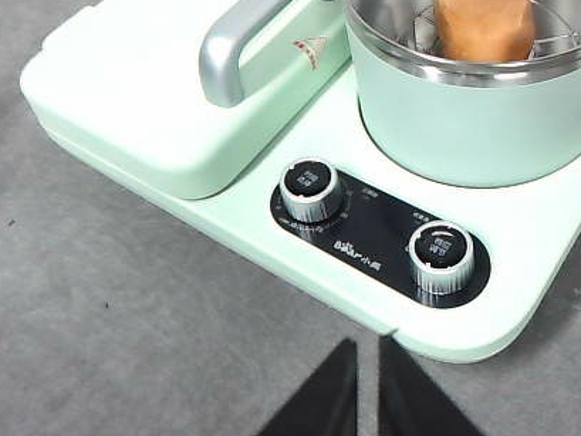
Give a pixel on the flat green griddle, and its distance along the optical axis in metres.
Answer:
[171,66], 0.411 metres

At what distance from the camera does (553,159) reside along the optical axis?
1.116ft

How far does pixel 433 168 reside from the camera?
355mm

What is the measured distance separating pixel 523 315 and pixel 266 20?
216 mm

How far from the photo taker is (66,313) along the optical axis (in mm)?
431

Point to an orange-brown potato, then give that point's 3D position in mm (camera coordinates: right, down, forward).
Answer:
[482,13], at (98, -106, 320)

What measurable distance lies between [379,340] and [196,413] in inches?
10.51

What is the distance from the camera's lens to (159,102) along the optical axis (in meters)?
0.394

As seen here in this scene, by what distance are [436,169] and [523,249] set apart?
6.5 centimetres

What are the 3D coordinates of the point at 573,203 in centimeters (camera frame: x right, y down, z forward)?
(15.5, -0.8, 33.8)

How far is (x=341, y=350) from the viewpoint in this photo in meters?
0.116

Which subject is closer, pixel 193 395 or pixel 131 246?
pixel 193 395

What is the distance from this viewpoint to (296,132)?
0.404 metres

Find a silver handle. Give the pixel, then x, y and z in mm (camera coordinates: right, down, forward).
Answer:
(256,22), at (-19, -111, 365)

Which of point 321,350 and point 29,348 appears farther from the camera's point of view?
point 29,348

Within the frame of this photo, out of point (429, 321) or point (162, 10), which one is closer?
point (429, 321)

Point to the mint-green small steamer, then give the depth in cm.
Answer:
[475, 115], 30.7 cm

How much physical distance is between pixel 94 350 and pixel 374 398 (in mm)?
175

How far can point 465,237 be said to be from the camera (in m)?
0.318

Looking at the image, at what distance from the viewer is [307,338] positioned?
1.265 ft

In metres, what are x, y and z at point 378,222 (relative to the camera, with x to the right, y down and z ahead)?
(0.049, 0.002, 0.353)
